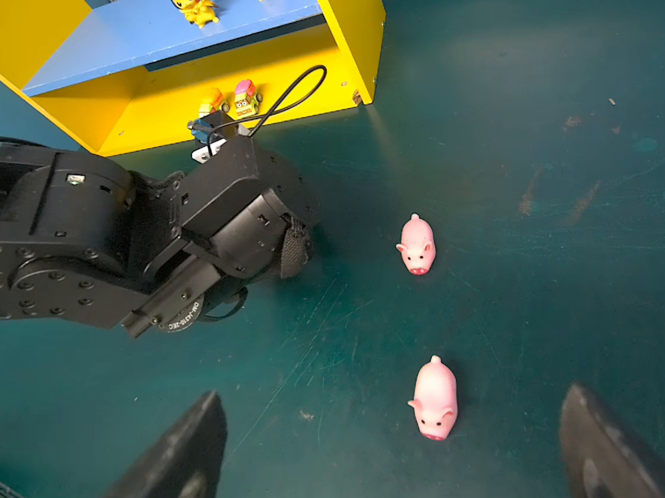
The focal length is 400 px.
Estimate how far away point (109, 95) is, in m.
0.701
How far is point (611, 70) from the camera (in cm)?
43.9
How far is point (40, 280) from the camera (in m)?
0.201
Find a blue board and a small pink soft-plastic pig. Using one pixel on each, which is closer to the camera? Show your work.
Blue board: pixel (132, 32), depth ~ 57.6 cm
Small pink soft-plastic pig: pixel (436, 402), depth ~ 28.9 cm
Depths: 28.9 < 57.6
Closer: small pink soft-plastic pig
